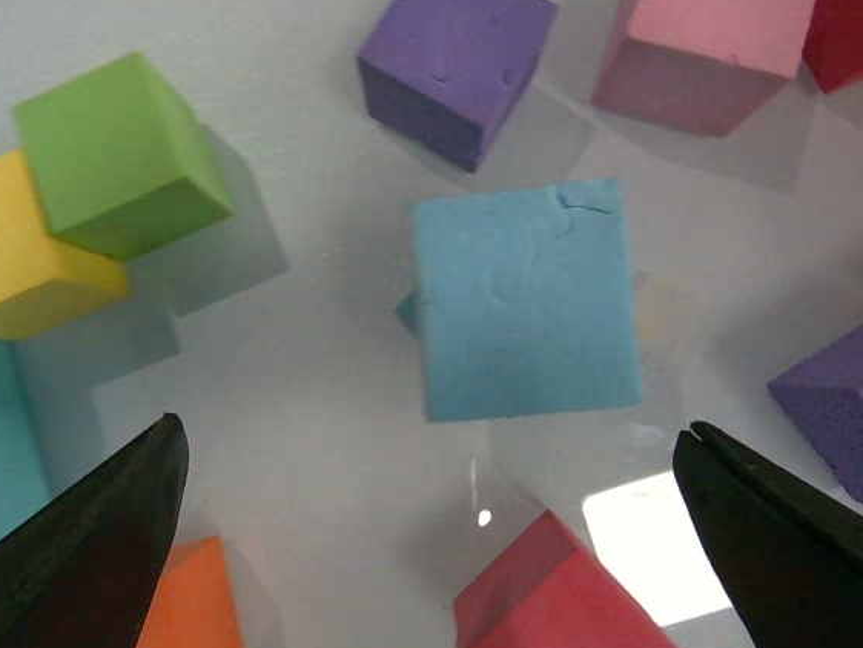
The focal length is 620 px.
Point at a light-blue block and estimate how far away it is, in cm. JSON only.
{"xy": [527, 303], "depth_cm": 16.9}
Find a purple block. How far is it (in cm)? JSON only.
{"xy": [449, 60], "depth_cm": 24.0}
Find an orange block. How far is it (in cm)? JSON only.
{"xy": [189, 633], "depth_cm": 22.7}
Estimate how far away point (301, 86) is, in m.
0.311
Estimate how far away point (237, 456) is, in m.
0.291
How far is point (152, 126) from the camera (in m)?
0.241
